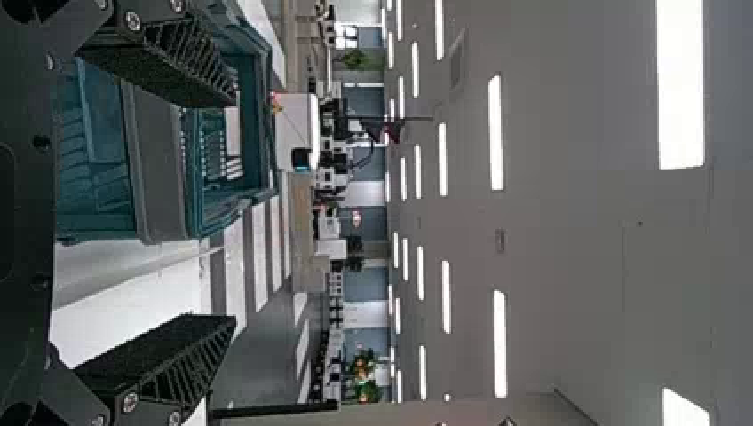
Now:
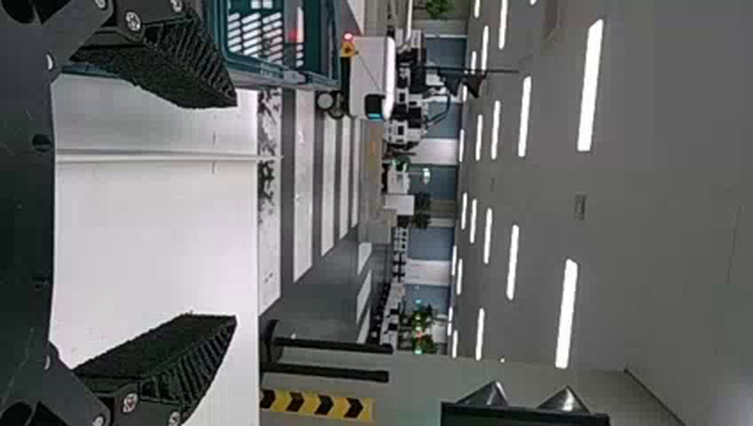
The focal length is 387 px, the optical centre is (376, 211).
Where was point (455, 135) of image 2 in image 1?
[381, 177]
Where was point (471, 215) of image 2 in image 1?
[403, 254]
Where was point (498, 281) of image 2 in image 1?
[434, 316]
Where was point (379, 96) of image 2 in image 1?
[305, 150]
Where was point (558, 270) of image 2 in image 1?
[488, 300]
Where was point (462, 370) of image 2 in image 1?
[409, 413]
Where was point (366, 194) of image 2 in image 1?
[298, 243]
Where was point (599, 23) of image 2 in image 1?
[496, 79]
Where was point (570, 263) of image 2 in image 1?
[498, 294]
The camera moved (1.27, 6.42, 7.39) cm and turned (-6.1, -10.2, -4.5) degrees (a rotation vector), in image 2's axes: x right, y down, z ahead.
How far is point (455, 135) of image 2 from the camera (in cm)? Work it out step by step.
Same point in image 1: (381, 177)
Lens distortion: small
Without the rotation = (381, 177) rotated by (6.1, 10.2, 4.5) degrees = (456, 137)
Parallax in y = 137 - 135 = 2 px, too small to triangulate
Depth ~ 1145.7 cm
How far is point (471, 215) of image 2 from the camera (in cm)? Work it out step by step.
Same point in image 1: (403, 254)
Lens distortion: small
Without the rotation = (403, 254) rotated by (6.1, 10.2, 4.5) degrees = (471, 218)
Parallax in y = 218 - 215 = 3 px, too small to triangulate
Depth ~ 1070.5 cm
